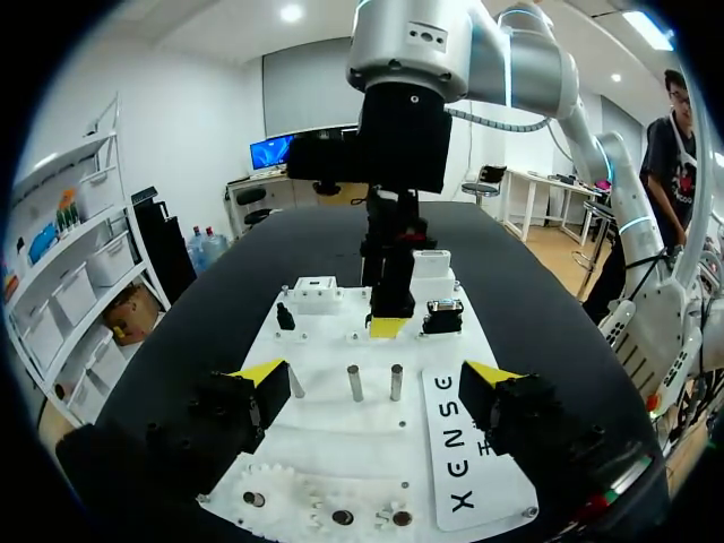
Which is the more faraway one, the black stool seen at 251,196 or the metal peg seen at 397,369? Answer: black stool
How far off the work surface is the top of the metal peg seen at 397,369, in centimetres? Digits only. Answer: 4.4
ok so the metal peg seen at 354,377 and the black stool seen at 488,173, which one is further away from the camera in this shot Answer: black stool
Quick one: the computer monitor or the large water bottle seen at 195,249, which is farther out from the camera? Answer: computer monitor
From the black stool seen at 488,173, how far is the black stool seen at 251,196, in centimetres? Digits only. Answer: 213.5
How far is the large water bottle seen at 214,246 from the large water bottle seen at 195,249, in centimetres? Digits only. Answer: 18.5
